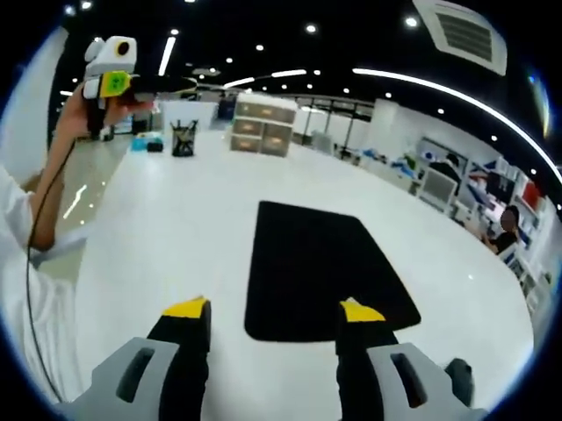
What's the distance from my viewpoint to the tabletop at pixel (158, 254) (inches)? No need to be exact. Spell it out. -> seven inches
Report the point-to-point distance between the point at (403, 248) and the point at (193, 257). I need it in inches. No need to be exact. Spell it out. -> thirteen inches
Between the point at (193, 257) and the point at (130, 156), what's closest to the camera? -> the point at (193, 257)
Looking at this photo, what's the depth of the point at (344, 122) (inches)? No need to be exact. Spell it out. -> one hundred ninety-nine inches
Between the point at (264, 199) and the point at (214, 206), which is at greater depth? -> the point at (264, 199)
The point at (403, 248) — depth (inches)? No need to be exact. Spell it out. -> eleven inches
